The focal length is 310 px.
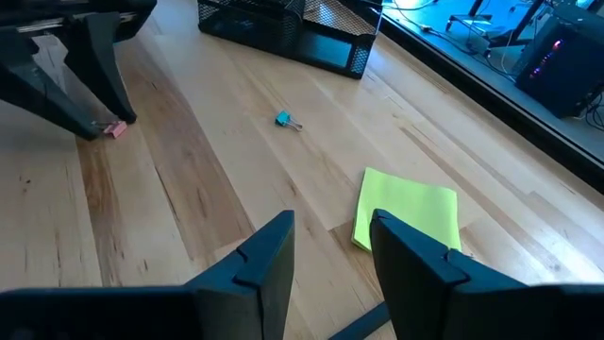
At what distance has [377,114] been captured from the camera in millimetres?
319

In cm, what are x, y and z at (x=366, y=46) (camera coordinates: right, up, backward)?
(6.3, 13.5, -33.5)

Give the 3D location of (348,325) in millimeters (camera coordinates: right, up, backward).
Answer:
(22, -86, -172)

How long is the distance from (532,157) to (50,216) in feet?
1.359

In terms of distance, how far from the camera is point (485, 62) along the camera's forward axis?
2701mm

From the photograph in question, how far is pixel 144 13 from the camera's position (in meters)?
0.246

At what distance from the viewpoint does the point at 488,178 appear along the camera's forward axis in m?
0.283

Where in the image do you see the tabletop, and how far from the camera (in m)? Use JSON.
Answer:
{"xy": [104, 120], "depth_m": 0.242}

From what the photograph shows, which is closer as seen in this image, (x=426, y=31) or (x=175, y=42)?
(x=175, y=42)

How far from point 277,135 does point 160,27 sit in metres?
0.217

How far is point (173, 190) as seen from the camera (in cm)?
21.1

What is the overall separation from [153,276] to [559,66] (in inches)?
109.99

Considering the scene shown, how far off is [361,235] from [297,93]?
0.556ft

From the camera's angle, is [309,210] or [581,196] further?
[581,196]

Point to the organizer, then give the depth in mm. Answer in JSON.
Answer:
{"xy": [293, 27], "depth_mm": 346}

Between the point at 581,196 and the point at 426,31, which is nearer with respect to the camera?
the point at 581,196

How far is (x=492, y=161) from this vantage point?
302 mm

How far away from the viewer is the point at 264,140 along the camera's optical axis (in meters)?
0.261

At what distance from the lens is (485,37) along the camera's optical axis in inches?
107.53
